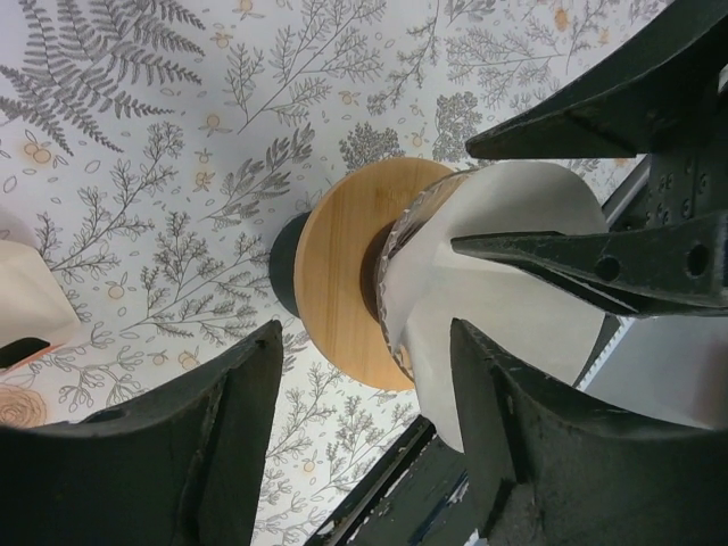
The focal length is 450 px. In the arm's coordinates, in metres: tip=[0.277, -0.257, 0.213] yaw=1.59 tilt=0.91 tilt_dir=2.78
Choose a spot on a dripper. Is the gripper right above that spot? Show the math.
Dripper: pixel (341, 284)
Going straight down, the gripper lands at: (306, 311)
Gap right in the picture ~ 0.017 m
Gap up in the picture ~ 0.012 m
Picture right, in the arm's axes = (cos(yaw), sin(yaw)) = (cos(1.59), sin(1.59)) = (-0.019, 1.000)
Picture up, in the arm's axes = (-sin(yaw), cos(yaw)) = (-1.000, -0.019)
Move = gap right * picture right + gap up * picture up = 0.017 * (-0.019, 1.000) + 0.012 * (-1.000, -0.019) = (-0.012, 0.017) m
New position = tip + move = (0.277, -0.257) + (-0.012, 0.017) = (0.265, -0.240) m
Distance to move = sqrt((-0.012)**2 + 0.017**2) = 0.021 m
Lined up (within 0.02 m)? 0.021 >= 0.02, so no
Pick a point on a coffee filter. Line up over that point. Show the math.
Coffee filter: pixel (535, 199)
Going straight down, the gripper lands at: (306, 311)
Gap right in the picture ~ 0.067 m
Gap up in the picture ~ 0.047 m
Picture right, in the arm's axes = (cos(yaw), sin(yaw)) = (cos(1.59), sin(1.59)) = (-0.019, 1.000)
Picture up, in the arm's axes = (-sin(yaw), cos(yaw)) = (-1.000, -0.019)
Move = gap right * picture right + gap up * picture up = 0.067 * (-0.019, 1.000) + 0.047 * (-1.000, -0.019) = (-0.048, 0.066) m
New position = tip + move = (0.277, -0.257) + (-0.048, 0.066) = (0.229, -0.191) m
Distance to move = sqrt((-0.048)**2 + 0.066**2) = 0.082 m
Lined up to begin with (within 0.02 m)? 0.082 >= 0.02, so no
